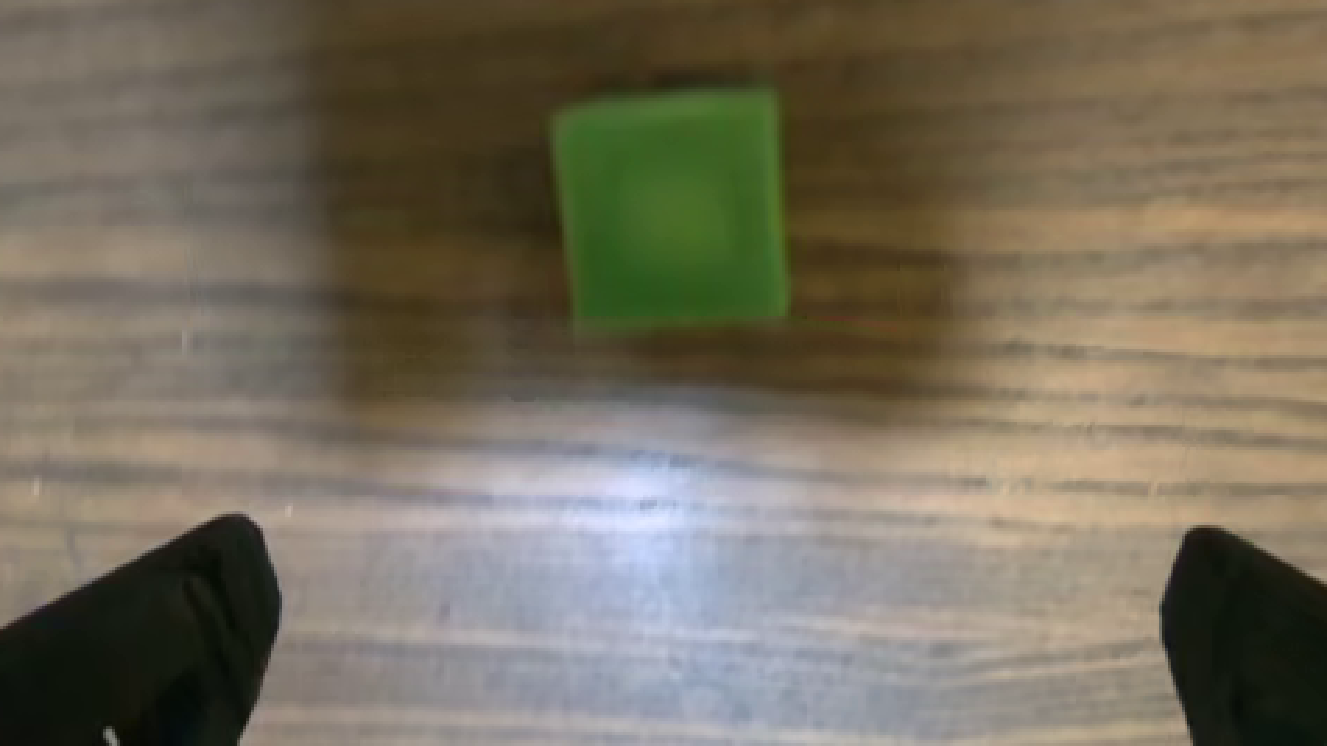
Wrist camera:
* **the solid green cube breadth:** 26 mm.
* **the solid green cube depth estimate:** 108 mm.
